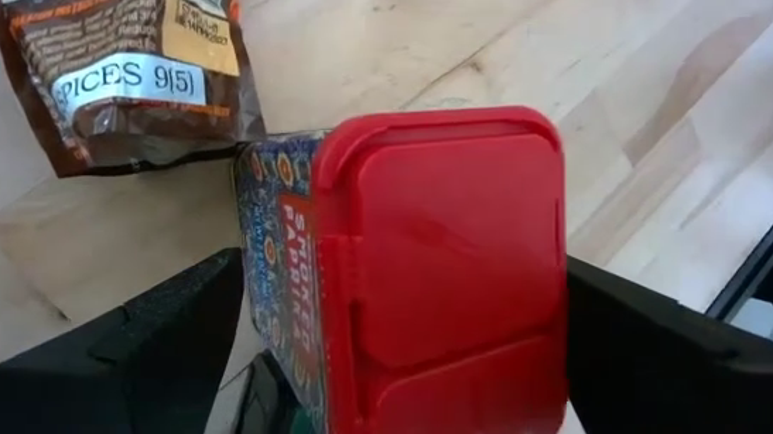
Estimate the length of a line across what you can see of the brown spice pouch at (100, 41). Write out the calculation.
True size ≈ 5.4 cm
Opposite edges: (1, 54), (237, 25)
Size in the image = sqrt((237 - 1)^2 + (54 - 25)^2) = 238 px
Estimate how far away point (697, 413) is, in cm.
6.1
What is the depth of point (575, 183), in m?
0.190
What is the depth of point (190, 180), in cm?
13.2
